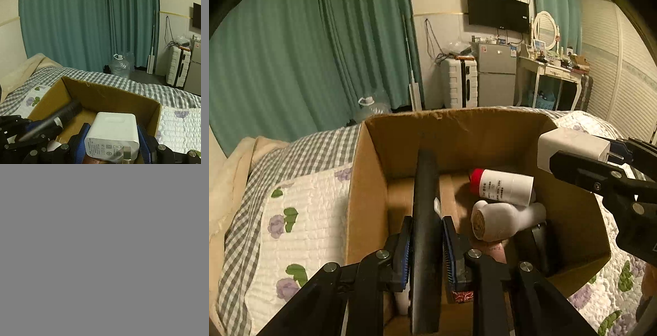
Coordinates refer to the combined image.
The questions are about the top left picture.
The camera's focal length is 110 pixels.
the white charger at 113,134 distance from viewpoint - 8.7 centimeters
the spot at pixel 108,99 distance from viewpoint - 21.9 centimeters
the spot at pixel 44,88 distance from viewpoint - 40.9 centimeters
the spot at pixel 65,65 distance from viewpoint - 131.9 centimeters
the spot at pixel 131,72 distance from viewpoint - 198.3 centimeters
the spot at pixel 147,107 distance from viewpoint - 17.9 centimeters
